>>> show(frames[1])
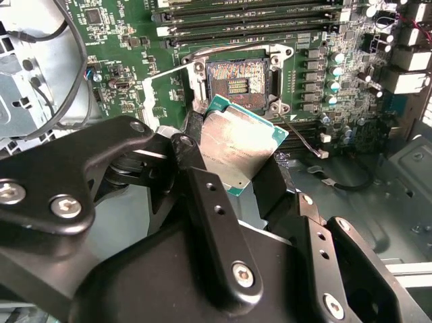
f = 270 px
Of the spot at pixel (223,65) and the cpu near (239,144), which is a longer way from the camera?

the spot at pixel (223,65)

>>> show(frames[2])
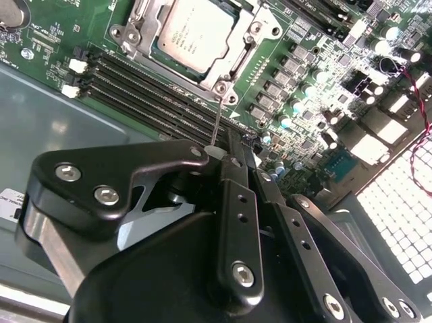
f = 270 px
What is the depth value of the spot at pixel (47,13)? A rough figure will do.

approx. 7 in

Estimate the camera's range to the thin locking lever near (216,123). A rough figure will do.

approx. 8 in

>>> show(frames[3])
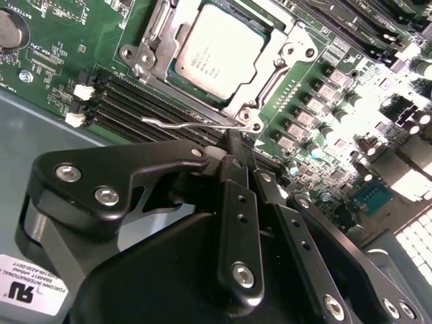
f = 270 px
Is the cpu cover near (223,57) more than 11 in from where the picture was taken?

no

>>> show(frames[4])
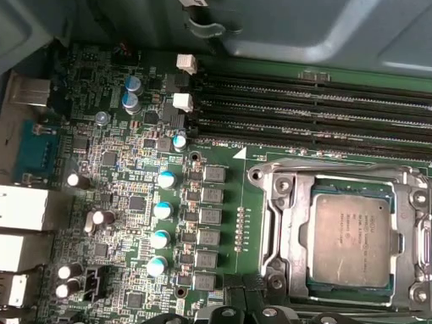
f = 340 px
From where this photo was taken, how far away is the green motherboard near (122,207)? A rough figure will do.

approx. 7 in

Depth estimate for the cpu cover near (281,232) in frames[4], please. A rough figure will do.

approx. 6 in

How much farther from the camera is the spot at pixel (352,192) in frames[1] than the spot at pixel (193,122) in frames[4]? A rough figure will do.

4 in

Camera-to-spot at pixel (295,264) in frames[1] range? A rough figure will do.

approx. 3 in

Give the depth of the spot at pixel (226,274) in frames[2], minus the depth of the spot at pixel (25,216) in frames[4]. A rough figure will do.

-3 in

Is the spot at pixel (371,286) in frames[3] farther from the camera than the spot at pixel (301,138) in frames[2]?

no

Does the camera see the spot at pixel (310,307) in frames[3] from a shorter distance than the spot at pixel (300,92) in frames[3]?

yes

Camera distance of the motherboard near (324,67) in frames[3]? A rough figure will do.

approx. 6 in

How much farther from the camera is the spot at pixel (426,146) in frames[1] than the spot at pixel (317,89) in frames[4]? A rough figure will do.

2 in

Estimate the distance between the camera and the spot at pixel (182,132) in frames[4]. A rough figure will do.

approx. 7 in

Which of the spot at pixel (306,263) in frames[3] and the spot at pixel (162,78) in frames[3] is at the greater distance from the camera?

the spot at pixel (162,78) in frames[3]

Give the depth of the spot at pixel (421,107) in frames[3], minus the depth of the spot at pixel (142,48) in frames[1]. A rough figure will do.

-3 in

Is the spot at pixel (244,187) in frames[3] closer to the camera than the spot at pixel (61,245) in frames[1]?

no

